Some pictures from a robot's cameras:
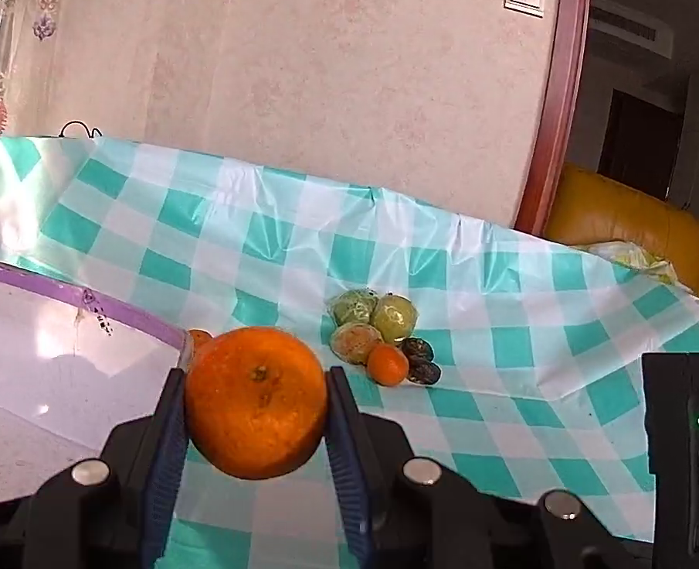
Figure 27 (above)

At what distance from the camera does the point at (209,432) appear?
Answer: That's 10.1 cm.
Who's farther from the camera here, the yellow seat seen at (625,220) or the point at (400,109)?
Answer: The more distant is the yellow seat seen at (625,220).
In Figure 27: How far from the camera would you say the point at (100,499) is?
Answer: That's 6.5 cm.
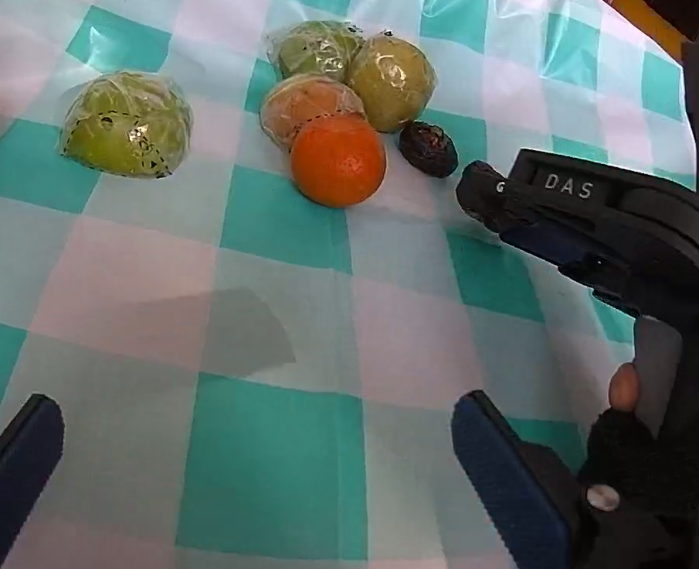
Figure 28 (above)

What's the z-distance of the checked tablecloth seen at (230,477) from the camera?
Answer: That's 12.5 cm.
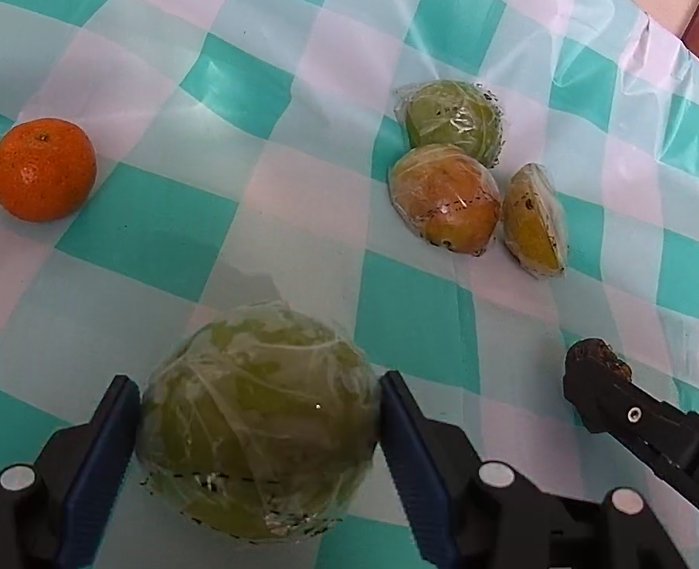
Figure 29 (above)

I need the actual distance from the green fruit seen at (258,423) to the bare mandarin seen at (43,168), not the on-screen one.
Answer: About 11.4 cm, straight-line.
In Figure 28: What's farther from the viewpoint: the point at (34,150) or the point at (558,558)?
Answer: the point at (34,150)
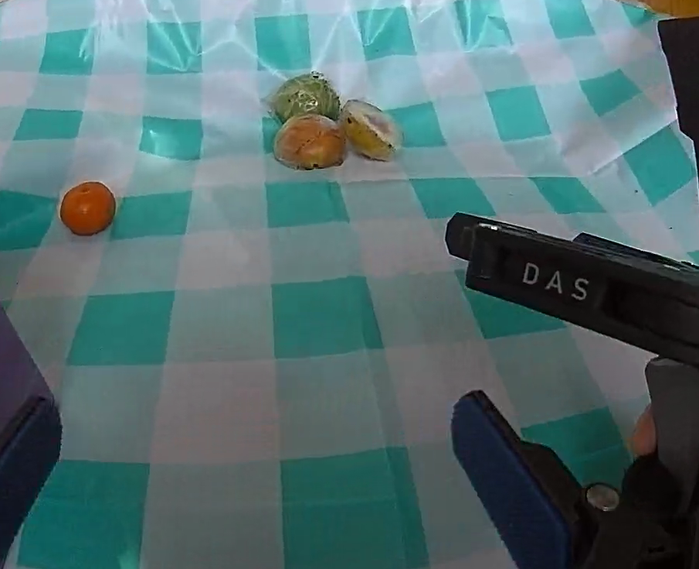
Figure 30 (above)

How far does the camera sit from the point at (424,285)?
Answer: It's roughly 28.1 cm from the lens.
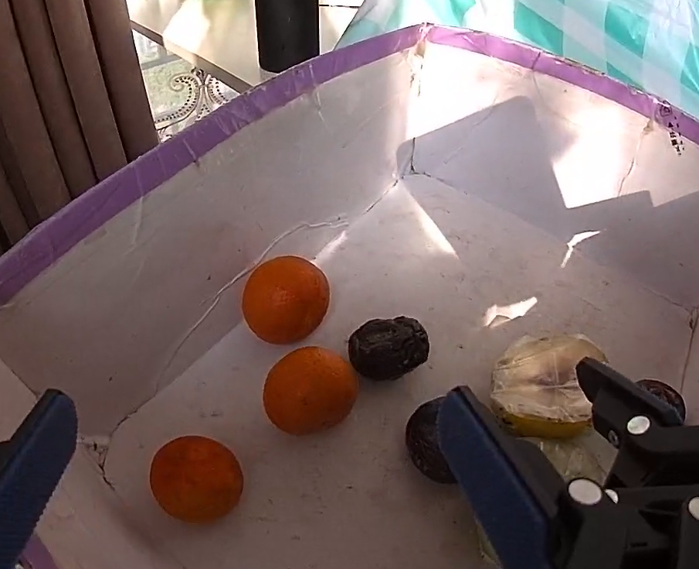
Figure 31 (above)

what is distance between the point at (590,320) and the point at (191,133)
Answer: 24.1 cm
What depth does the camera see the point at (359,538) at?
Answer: About 18.2 cm.
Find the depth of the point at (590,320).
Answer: About 26.2 cm.
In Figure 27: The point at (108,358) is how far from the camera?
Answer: Close to 27.0 cm.
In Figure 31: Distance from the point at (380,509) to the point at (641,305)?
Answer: 21.0 cm
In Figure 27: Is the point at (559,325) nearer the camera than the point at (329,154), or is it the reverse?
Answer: It looks like the point at (559,325) is nearer.
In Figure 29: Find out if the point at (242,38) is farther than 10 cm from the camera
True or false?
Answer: true
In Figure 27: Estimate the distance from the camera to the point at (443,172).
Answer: 99.0 cm.
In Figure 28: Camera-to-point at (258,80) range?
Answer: Around 27.6 cm.
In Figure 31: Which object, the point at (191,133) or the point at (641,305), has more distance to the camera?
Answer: My answer is the point at (641,305).
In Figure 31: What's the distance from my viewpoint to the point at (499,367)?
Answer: Somewhere near 21.8 cm.
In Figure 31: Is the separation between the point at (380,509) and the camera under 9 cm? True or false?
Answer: false
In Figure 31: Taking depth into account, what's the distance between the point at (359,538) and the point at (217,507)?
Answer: About 6.2 cm, straight-line.
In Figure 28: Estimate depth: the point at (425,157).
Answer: Depth: 27.5 cm.
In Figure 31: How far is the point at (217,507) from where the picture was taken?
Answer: Estimated at 16.4 cm.
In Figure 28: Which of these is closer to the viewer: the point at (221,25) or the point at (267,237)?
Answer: The point at (267,237) sits closer.
